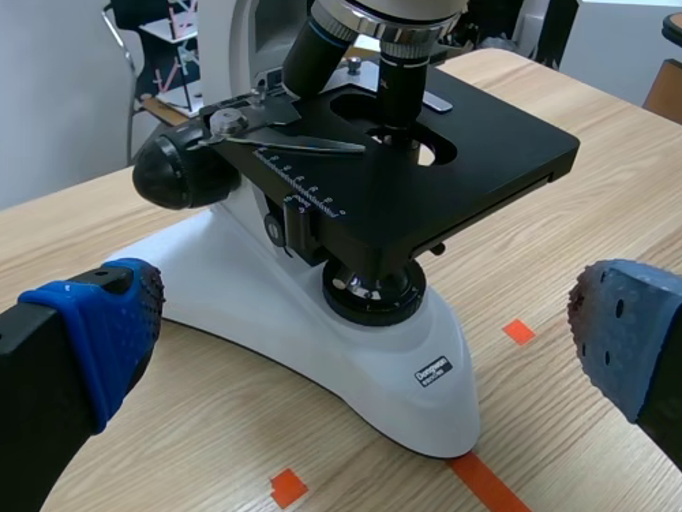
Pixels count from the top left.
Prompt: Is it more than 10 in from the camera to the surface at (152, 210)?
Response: yep

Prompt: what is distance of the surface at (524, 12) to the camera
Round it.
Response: about 230 cm

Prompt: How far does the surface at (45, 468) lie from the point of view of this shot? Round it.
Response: about 8 cm

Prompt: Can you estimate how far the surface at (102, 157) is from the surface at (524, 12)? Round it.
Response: about 180 cm

